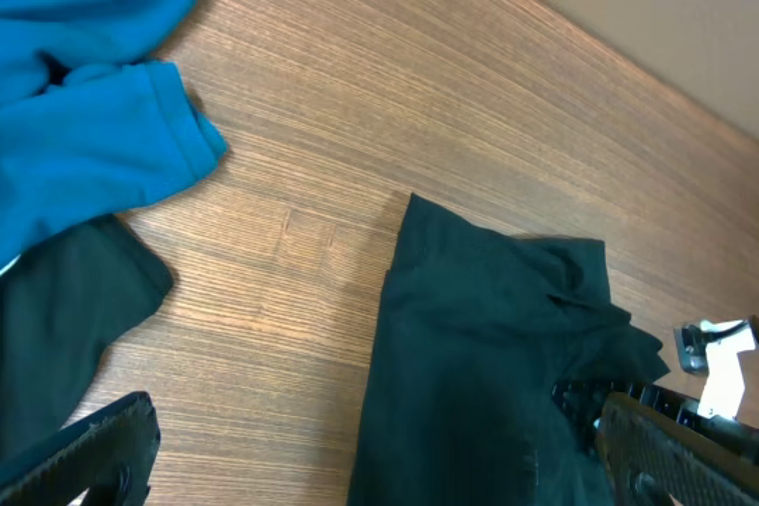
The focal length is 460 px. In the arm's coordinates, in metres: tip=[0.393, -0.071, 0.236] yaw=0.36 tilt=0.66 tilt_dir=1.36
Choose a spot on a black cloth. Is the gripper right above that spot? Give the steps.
Black cloth: pixel (86, 283)
Spot straight below the gripper: (244, 328)
Gap right in the image ≈ -0.095 m
Gap up in the image ≈ 0.029 m
Image right, in the arm's axes = (cos(yaw), sin(yaw)) = (cos(0.36), sin(0.36)) = (0.936, 0.352)
Image up, in the arm's axes = (-sin(yaw), cos(yaw)) = (-0.352, 0.936)
Move = gap right × image right + gap up × image up = -0.095 × (0.936, 0.352) + 0.029 × (-0.352, 0.936) = (-0.099, -0.006) m
New position = tip + move = (0.393, -0.071) + (-0.099, -0.006) = (0.294, -0.077) m
Distance to move = √((-0.099)² + (-0.006)²) = 0.099 m
Lined up (within 0.02 m)? 0.099 ≥ 0.02, so no
